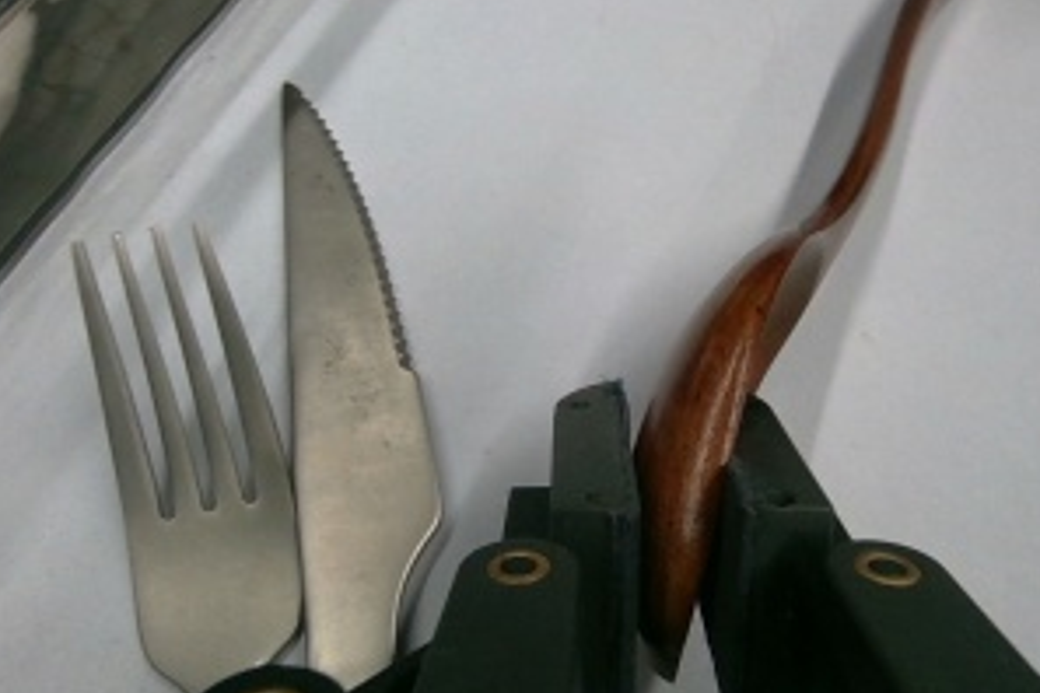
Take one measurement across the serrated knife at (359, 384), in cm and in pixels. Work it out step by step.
True span ≈ 2.0 cm
Edges: (291, 390), (413, 381)
Apparent span = √((413 − 291)² + (390 − 381)²) = 122 px
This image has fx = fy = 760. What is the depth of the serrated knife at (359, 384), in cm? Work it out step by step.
Depth = focal length × true span / apparent span = 760 × 2.0 / 122 = 12.5 cm
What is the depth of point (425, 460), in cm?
12.0
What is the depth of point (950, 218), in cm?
15.0
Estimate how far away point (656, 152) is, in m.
0.152
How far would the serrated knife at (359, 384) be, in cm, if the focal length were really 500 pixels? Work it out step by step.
Depth = focal length × true span / apparent span = 500 × 2.0 / 122 = 8.2 cm
